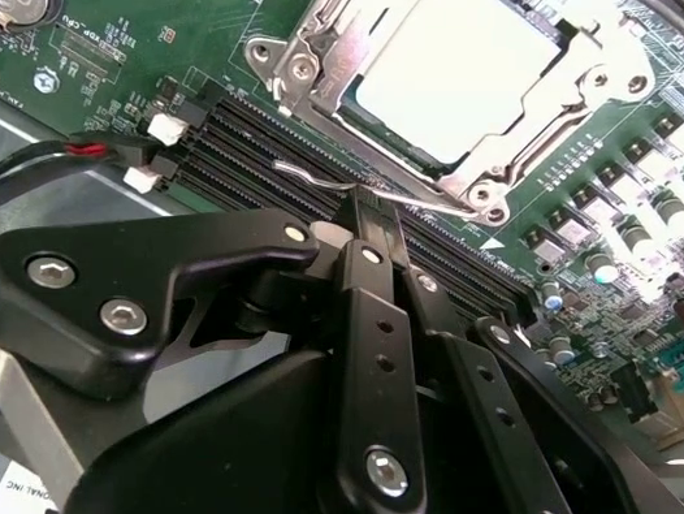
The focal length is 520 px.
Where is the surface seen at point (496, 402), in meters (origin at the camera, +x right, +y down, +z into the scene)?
(0.026, 0.025, 0.089)

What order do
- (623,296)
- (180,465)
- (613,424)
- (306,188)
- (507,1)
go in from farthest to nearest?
(613,424) → (623,296) → (306,188) → (507,1) → (180,465)

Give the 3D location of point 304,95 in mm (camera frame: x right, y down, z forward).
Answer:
(-11, -48, 153)

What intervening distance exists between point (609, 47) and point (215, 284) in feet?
0.405

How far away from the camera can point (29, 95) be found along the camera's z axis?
6.34 inches

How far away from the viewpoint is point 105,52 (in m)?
0.152

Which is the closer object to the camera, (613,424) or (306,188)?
(306,188)

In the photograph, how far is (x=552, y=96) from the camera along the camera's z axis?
14.7 centimetres

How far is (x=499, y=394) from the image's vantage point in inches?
3.62

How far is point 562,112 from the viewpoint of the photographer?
153 mm

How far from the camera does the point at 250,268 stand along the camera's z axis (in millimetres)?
105

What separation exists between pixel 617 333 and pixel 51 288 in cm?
21.0

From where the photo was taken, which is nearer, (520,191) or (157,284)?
(157,284)

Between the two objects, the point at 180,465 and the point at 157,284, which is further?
the point at 157,284

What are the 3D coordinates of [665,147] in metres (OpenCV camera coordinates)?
(0.099, -0.033, 0.160)

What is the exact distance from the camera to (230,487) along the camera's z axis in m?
0.060

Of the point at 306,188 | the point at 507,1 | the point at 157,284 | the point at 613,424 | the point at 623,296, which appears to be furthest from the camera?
the point at 613,424

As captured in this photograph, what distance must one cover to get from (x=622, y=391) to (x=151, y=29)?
0.738 ft

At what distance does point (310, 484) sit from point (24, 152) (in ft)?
0.372

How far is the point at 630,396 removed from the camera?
0.216m

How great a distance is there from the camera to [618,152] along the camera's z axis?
0.164 m

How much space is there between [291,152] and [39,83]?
0.270 feet
